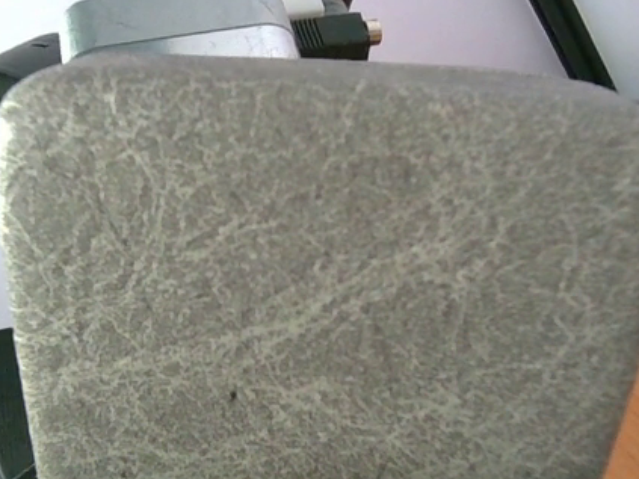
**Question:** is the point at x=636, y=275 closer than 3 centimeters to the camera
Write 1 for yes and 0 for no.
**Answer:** 0

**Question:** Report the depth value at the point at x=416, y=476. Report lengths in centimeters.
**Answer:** Its depth is about 6.7 centimeters.

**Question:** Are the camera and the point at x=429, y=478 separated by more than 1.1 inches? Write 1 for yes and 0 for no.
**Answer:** 1

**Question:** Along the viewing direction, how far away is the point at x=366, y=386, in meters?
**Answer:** Looks like 0.064 meters.

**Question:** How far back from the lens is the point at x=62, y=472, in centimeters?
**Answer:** Approximately 6.7 centimeters.

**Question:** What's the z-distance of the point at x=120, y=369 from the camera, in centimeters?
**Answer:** About 6.3 centimeters from the camera.

